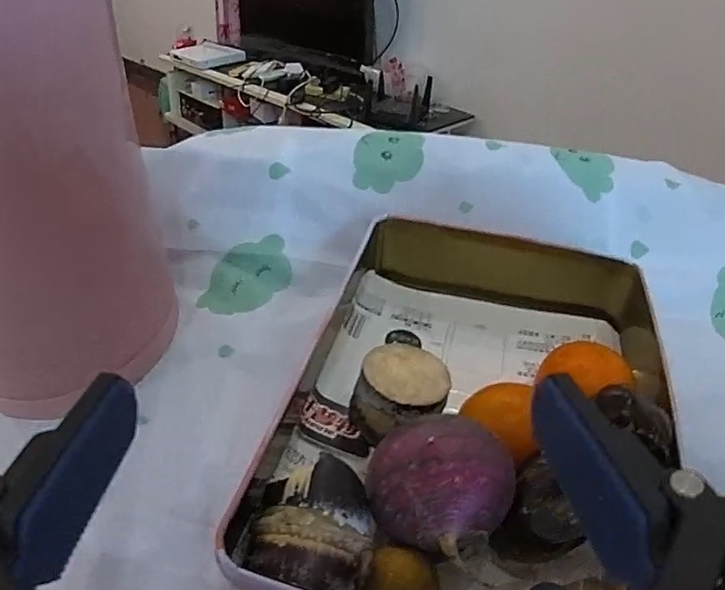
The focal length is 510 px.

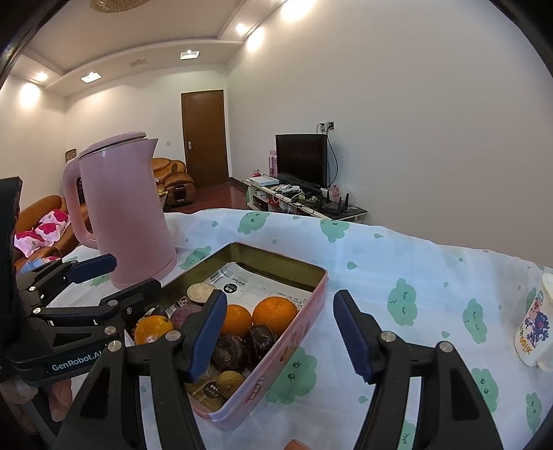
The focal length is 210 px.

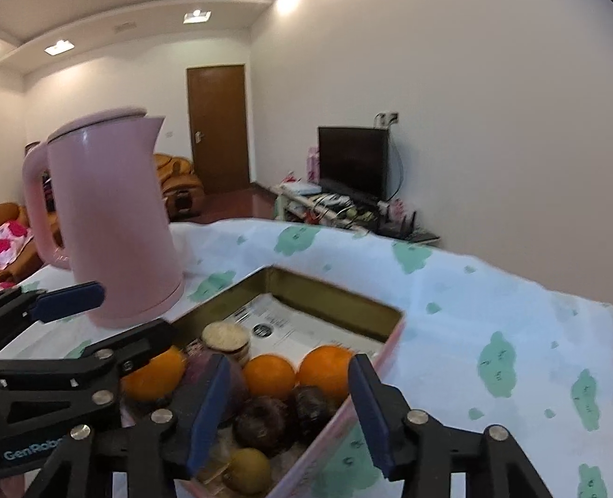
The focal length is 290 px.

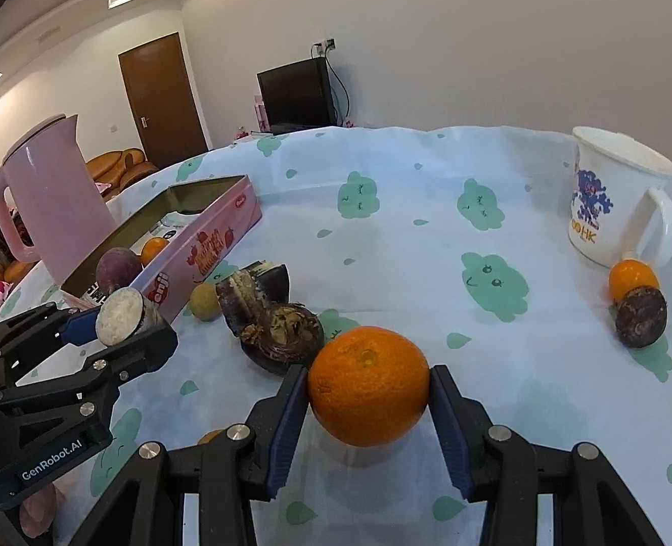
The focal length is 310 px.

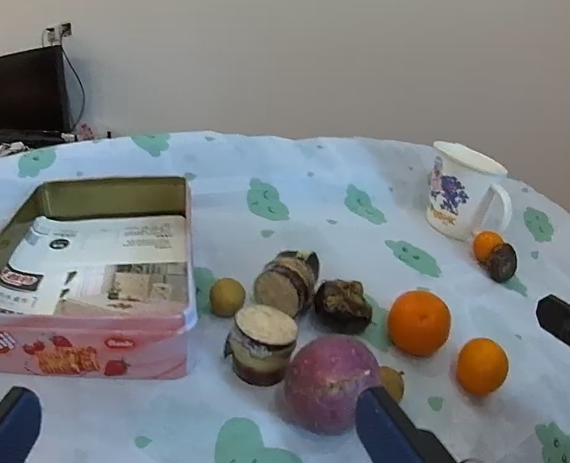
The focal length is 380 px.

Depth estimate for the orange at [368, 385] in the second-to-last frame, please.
9.7 centimetres.
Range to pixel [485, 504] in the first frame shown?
14.8 centimetres.
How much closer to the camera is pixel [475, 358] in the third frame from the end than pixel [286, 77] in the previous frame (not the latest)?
146.2 centimetres.
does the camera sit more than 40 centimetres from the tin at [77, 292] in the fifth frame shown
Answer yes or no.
No.
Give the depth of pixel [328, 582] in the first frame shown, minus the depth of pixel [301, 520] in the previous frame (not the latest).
3.0 centimetres.
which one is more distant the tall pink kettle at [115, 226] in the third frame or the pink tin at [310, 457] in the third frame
The tall pink kettle.
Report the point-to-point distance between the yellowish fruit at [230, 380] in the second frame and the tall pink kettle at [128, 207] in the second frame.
25.4 centimetres.
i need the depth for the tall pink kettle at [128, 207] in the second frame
24.1 centimetres.
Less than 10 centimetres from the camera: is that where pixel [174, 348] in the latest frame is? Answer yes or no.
No.
